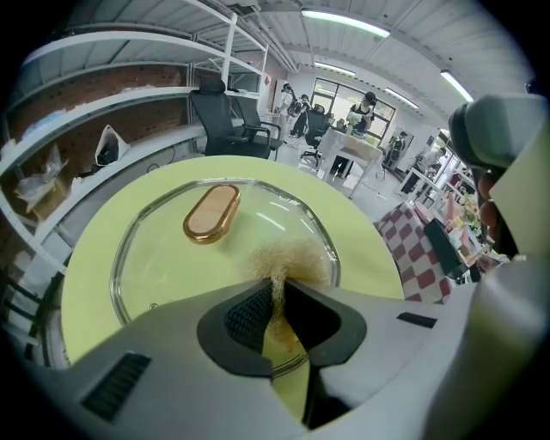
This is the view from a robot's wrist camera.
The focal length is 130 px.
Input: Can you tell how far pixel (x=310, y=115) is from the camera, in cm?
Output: 221.0
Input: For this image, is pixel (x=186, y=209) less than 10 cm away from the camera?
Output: no
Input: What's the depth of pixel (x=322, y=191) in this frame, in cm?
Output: 31.5
